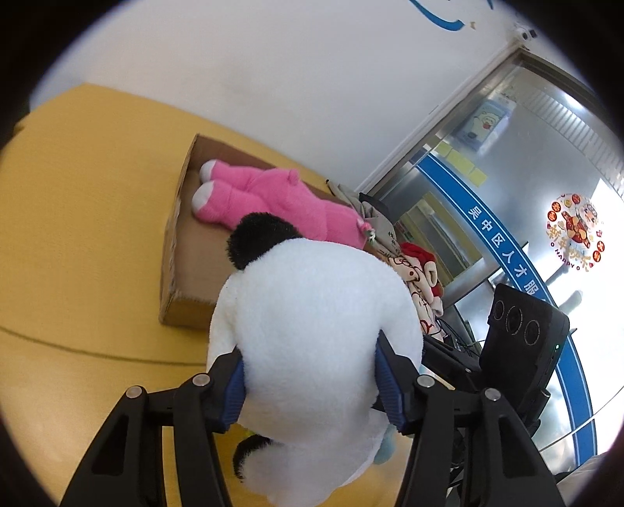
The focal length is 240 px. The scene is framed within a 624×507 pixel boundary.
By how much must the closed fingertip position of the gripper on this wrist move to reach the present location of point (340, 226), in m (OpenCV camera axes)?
(0.053, -0.119, 0.323)

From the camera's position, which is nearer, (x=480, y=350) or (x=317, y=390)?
(x=317, y=390)

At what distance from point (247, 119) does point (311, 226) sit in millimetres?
579

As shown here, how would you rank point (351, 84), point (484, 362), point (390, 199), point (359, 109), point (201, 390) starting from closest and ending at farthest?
1. point (201, 390)
2. point (484, 362)
3. point (351, 84)
4. point (359, 109)
5. point (390, 199)

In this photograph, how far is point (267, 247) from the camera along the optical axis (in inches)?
4.91

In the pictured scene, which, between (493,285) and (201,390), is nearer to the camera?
(201,390)

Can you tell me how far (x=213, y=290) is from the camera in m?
0.28

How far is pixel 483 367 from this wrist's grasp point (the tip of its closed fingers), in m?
0.17

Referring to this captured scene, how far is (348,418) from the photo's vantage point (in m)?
0.10

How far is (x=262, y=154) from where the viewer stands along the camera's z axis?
2.378ft

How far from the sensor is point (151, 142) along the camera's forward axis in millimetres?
375

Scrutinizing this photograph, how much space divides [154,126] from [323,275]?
2.016 ft

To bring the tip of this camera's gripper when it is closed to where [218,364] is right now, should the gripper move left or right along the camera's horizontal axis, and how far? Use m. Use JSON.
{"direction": "left", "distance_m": 0.039}

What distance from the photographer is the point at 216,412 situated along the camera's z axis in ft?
0.22

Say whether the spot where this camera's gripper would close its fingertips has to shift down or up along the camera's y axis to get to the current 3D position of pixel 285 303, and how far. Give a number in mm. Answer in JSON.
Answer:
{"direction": "up", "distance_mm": 21}

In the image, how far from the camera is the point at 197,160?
1.246ft

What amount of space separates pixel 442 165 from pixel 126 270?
3.927 ft

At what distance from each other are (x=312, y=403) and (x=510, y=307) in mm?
187

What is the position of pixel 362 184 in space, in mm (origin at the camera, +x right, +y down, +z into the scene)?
(244, -425, 1123)

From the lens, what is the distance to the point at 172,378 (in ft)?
0.61

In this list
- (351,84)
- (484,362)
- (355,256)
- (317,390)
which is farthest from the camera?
(351,84)

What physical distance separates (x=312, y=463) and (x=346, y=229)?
1.333ft

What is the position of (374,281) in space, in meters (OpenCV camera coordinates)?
(0.029, 0.006, 0.114)

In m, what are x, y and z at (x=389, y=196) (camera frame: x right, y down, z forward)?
(0.390, -0.379, 1.150)

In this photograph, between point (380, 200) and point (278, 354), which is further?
point (380, 200)

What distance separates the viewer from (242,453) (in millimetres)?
106

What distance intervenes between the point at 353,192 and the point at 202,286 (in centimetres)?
86.1
